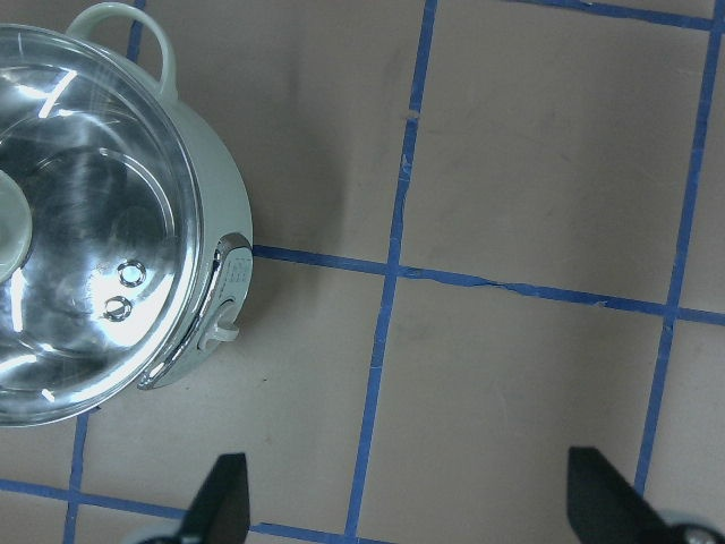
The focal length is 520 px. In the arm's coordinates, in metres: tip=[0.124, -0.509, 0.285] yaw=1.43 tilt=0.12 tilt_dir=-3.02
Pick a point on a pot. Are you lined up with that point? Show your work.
Pot: at (127, 218)
Going straight down, the gripper lands at: (391, 347)
Offset right in the picture ≈ -0.204 m
Offset up in the picture ≈ 0.109 m
Picture right, in the arm's axes = (cos(yaw), sin(yaw)) = (cos(1.43), sin(1.43)) = (0.140, 0.990)
Picture up, in the arm's axes = (-sin(yaw), cos(yaw)) = (-0.990, 0.140)
Move = offset right · picture right + offset up · picture up = -0.204 · (0.140, 0.990) + 0.109 · (-0.990, 0.140) = (-0.136, -0.187) m
Goal = tip + move = (0.124, -0.509) + (-0.136, -0.187) = (-0.012, -0.696) m
Length of the move = √((-0.136)² + (-0.187)²) = 0.231 m
Lined up (within 0.02 m)? 0.231 ≥ 0.02, so no
